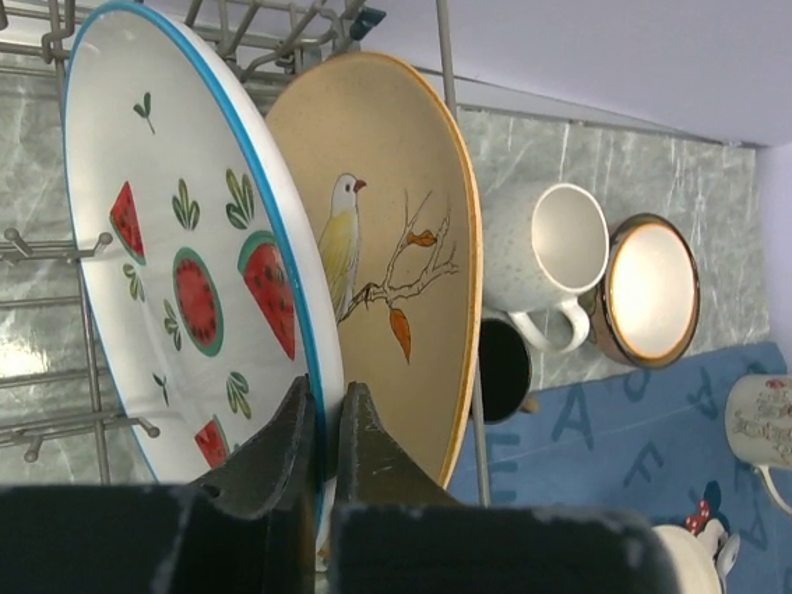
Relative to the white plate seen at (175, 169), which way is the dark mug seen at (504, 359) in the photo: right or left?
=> right
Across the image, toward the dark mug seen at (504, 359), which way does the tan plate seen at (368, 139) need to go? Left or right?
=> right
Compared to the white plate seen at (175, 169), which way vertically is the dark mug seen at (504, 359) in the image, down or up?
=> down
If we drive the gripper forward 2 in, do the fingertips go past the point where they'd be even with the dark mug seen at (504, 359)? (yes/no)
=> no
